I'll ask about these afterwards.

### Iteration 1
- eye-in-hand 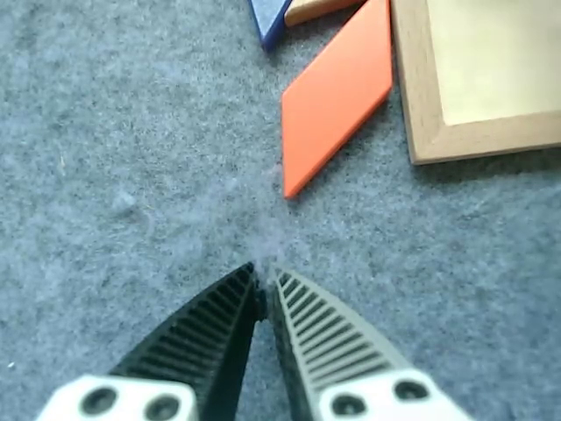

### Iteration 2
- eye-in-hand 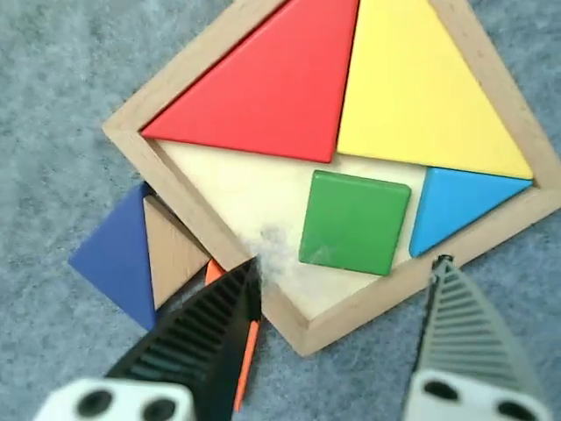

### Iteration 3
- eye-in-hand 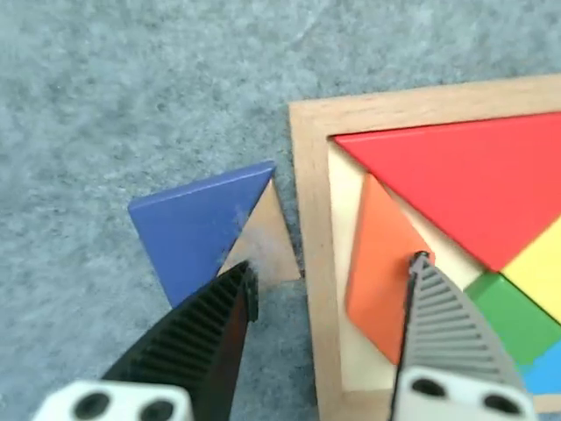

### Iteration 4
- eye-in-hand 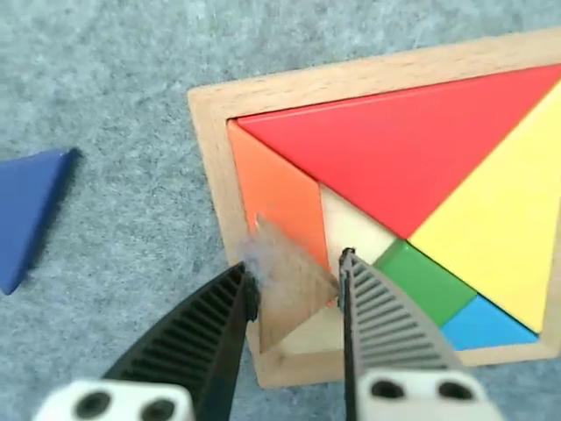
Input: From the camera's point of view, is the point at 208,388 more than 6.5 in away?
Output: No.
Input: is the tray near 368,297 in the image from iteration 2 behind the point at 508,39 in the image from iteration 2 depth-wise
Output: Yes.
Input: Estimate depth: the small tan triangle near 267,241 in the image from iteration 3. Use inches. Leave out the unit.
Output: 4.9
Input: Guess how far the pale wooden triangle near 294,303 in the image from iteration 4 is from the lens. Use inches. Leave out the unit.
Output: 4.8
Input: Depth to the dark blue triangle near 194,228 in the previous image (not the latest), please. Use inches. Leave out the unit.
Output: 4.8
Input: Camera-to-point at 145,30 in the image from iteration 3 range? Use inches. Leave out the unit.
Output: 4.4
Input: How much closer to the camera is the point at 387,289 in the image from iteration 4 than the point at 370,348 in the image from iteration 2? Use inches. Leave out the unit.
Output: 2.7
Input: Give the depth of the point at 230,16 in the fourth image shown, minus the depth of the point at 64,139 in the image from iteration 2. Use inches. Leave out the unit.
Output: -1.4
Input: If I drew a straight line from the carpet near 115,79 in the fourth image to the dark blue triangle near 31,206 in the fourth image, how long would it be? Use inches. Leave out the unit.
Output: 2.0
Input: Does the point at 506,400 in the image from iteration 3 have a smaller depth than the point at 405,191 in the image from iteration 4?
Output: Yes.
